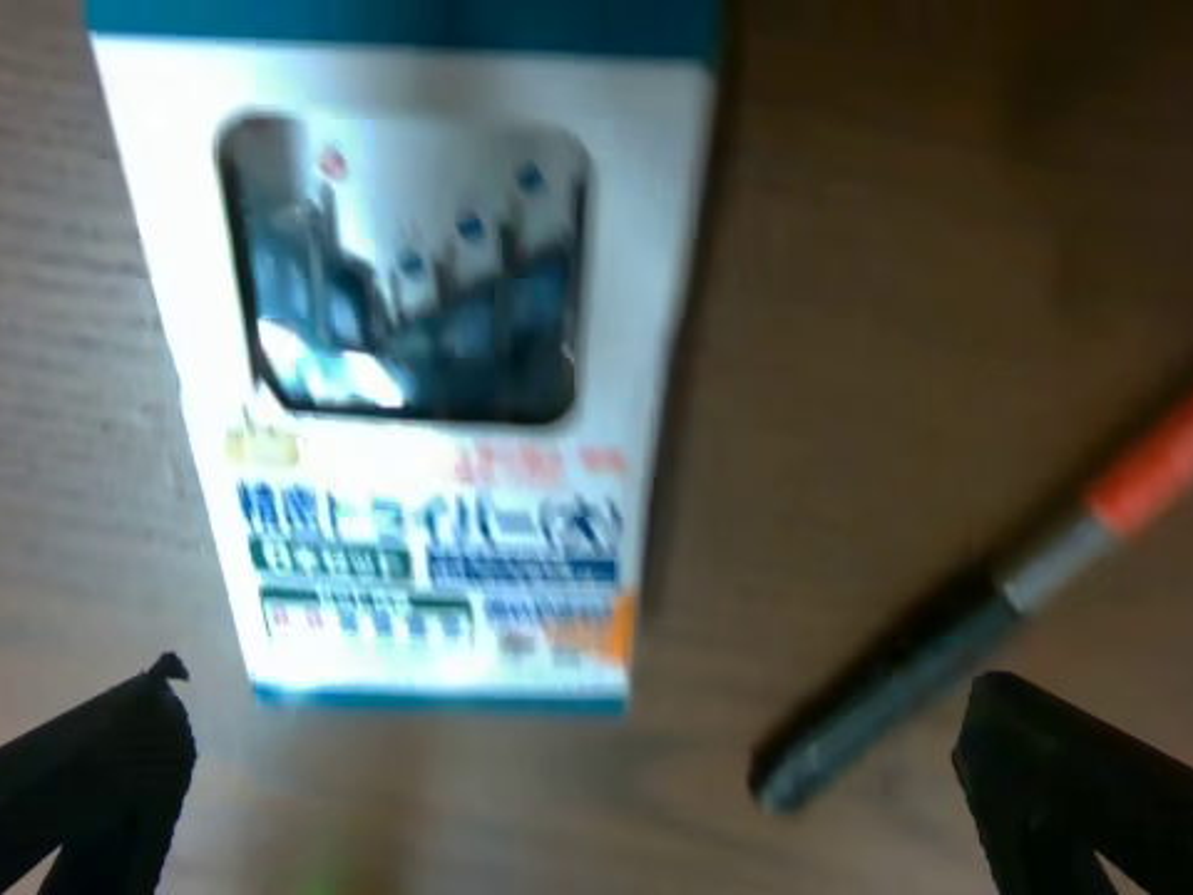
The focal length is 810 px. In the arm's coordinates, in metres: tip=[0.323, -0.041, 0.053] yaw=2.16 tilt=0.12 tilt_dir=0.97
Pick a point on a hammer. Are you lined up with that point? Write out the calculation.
Hammer: pixel (997, 595)
Spot straight below the gripper: (555, 503)
Error right in the picture ≈ 0.093 m
Error up in the picture ≈ -0.036 m
Picture right, in the arm's axes = (cos(yaw), sin(yaw)) = (cos(2.16), sin(2.16)) = (-0.556, 0.831)
Picture up, in the arm's axes = (-sin(yaw), cos(yaw)) = (-0.831, -0.556)
Move = error right × picture right + error up × picture up = 0.093 × (-0.556, 0.831) + (-0.036) × (-0.831, -0.556) = (-0.022, 0.097) m
Goal = tip + move = (0.323, -0.041) + (-0.022, 0.097) = (0.301, 0.056) m
Length of the move = √((-0.022)² + 0.097²) = 0.099 m
Lined up (within 0.02 m)? 0.099 ≥ 0.02, so no
